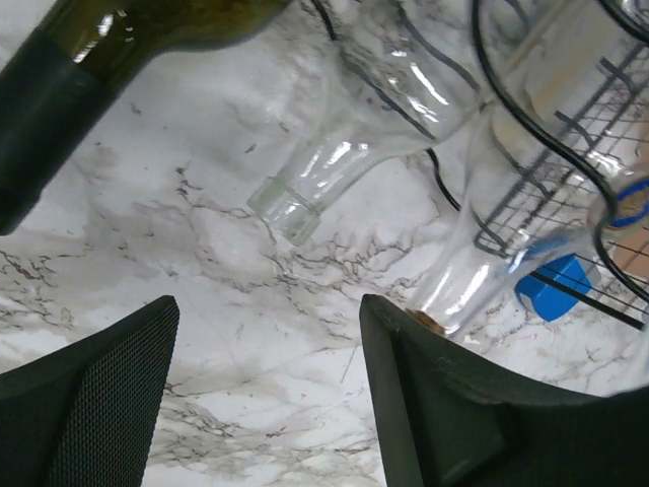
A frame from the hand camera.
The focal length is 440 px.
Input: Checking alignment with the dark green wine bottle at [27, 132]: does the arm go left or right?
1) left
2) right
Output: 1
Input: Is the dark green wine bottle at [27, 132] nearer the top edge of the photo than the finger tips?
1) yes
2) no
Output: 1
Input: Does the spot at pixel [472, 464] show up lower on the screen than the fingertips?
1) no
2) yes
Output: 2
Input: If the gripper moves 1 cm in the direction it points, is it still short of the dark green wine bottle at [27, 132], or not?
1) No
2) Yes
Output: 2
